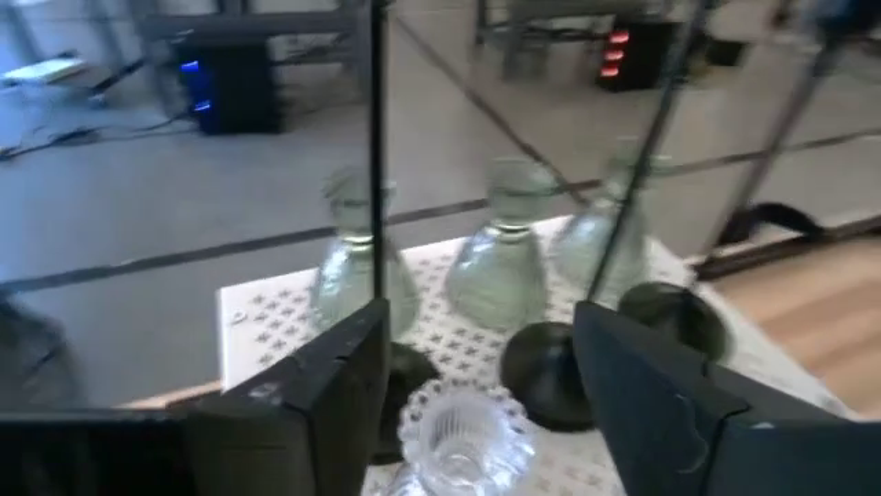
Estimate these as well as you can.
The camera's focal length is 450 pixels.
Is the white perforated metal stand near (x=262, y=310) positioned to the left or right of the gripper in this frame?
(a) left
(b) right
(a) left
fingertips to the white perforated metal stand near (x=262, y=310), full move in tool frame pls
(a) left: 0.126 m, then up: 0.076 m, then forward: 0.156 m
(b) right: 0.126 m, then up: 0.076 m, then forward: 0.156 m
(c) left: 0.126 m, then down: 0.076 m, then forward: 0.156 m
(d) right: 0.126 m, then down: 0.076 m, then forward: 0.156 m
(c) left: 0.126 m, then down: 0.076 m, then forward: 0.156 m
